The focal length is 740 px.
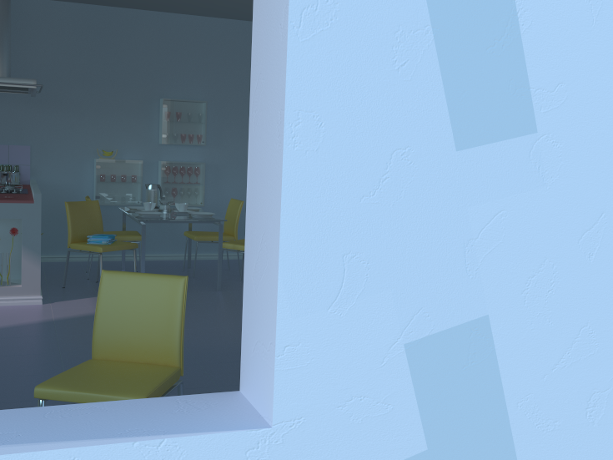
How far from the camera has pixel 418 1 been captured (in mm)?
1278

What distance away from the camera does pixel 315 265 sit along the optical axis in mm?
1265

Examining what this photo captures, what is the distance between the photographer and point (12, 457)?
3.67ft

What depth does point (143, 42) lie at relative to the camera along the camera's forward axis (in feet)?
24.0

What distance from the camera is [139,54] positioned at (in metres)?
7.31

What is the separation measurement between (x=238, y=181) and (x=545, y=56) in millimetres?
6543

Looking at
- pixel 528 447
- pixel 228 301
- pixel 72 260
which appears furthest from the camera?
pixel 72 260

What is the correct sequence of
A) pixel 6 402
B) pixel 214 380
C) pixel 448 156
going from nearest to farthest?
1. pixel 448 156
2. pixel 6 402
3. pixel 214 380

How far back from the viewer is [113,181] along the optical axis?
7200 millimetres

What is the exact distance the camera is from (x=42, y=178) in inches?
280

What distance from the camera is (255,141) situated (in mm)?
1361

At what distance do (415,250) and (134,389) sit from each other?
1.43 metres

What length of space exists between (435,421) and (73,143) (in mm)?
6421

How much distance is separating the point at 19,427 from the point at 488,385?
2.78 ft

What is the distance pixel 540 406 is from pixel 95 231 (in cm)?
515

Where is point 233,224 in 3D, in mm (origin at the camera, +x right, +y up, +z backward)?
(-673, 47, -6854)

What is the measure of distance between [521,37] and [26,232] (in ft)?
15.1

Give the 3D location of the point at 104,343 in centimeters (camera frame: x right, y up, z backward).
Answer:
(-76, -43, -279)

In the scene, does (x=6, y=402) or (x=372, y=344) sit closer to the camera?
(x=372, y=344)

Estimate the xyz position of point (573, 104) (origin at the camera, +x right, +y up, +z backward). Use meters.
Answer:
(0.51, 0.24, -1.42)

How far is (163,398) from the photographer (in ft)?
4.57

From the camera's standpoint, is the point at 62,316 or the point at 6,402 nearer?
the point at 6,402

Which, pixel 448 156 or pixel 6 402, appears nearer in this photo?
pixel 448 156
